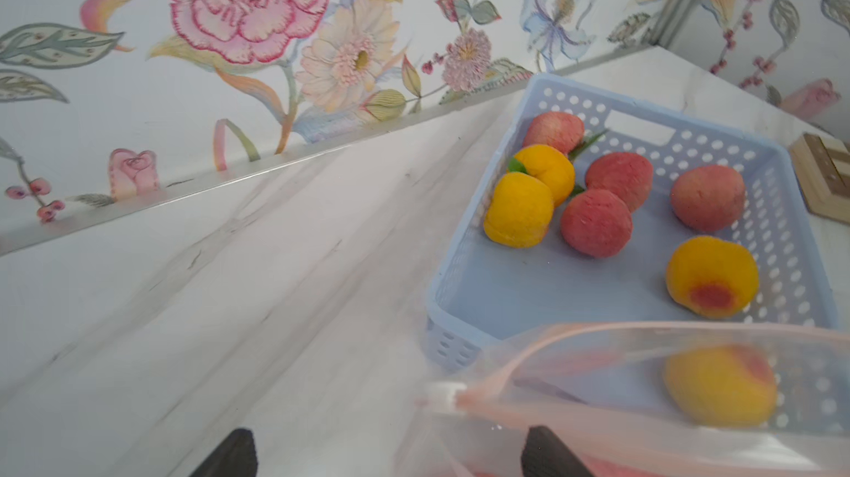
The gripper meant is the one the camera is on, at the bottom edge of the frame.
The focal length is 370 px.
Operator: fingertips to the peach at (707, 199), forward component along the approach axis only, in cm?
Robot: 28 centimetres.
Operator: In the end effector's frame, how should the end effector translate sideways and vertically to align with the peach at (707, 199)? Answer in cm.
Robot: 31 centimetres to the right, 4 centimetres down.
